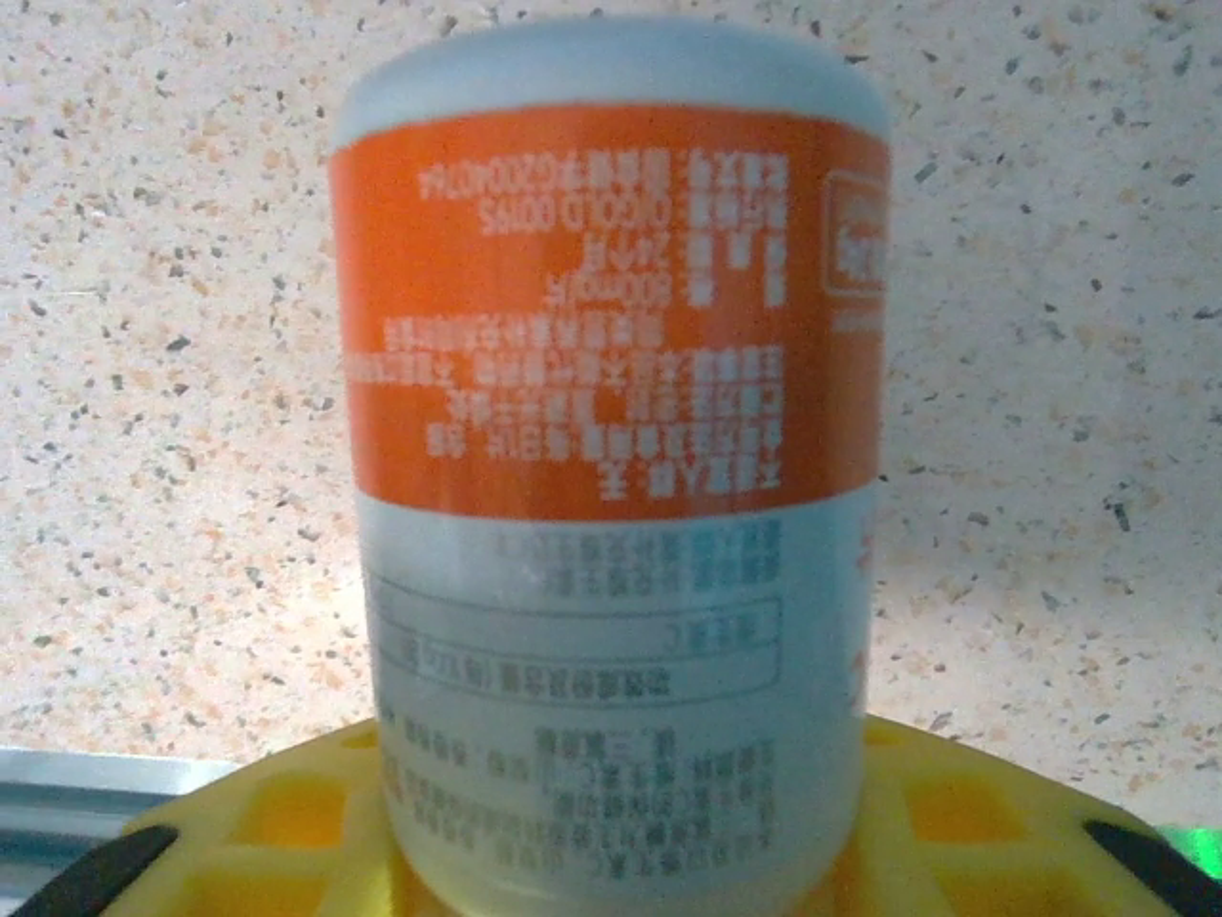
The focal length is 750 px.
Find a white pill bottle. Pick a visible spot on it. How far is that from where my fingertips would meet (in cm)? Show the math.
Where the fingertips would meet: at (624, 744), depth ≈ 9.3 cm
White pill bottle: at (613, 224), depth ≈ 4.9 cm
Forward = object depth − fingertip depth = 4.9 − 9.3 = -4.4 cm
Right of the fingertips ≈ -0.1 cm
Down from the fingertips ≈ -5.1 cm
Distance = √(forward² + right² + down²) = √((-4.4)² + (-0.1)² + (-5.1)²) = 6.7 cm
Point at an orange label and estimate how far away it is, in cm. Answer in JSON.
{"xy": [613, 306], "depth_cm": 5.0}
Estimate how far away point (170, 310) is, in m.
0.149
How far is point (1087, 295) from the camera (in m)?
0.115
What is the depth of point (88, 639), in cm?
17.3
